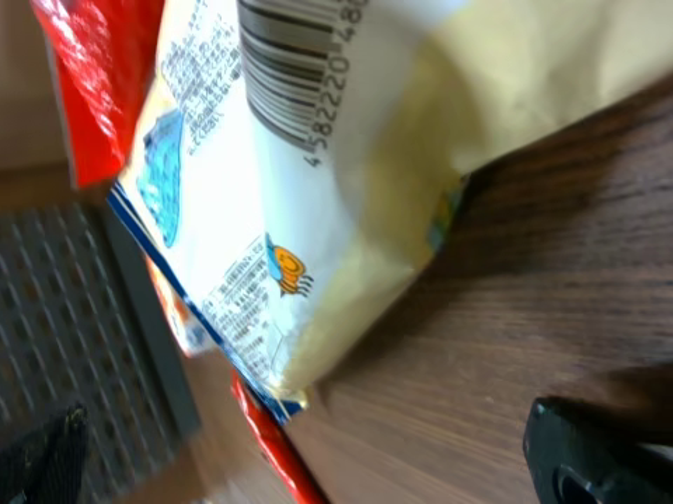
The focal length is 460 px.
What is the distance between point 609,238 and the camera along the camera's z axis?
7.5 centimetres

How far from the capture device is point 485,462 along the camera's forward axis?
11.9 cm

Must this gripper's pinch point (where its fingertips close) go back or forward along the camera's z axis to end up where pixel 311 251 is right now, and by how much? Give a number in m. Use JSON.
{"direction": "back", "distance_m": 0.023}

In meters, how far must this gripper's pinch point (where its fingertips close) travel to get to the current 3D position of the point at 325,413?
0.110

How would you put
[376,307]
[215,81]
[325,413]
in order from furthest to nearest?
[325,413]
[215,81]
[376,307]

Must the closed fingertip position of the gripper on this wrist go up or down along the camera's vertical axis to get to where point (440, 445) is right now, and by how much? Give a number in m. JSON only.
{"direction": "down", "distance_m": 0.021}

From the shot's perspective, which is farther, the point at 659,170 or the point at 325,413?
the point at 325,413

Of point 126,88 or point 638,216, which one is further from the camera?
point 126,88

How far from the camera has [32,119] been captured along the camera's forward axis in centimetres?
79.6

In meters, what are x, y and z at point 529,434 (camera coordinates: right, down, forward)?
(0.041, 0.039, 0.099)

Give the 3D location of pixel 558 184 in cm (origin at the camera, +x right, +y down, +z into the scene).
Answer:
(3.7, -1.1, 7.9)

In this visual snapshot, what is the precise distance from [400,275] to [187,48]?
0.317ft

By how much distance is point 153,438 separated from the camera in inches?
20.89

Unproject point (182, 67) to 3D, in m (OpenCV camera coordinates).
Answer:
(-0.046, -0.055, 0.132)

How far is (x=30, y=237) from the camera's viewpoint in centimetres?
47.2

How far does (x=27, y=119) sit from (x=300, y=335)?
36.52 inches

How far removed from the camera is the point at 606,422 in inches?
3.38

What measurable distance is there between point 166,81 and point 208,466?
0.630 metres

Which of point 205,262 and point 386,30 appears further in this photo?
point 205,262

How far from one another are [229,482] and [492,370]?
0.499 metres

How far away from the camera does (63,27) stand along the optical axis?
15.8 centimetres

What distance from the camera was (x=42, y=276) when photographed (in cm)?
47.5

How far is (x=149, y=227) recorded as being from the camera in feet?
0.635

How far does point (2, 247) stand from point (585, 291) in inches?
21.50

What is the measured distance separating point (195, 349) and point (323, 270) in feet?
0.841

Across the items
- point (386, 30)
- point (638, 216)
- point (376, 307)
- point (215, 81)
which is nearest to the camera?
point (386, 30)

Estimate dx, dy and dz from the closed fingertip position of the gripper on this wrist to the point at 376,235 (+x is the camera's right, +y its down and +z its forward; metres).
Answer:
(0.012, -0.037, -0.027)
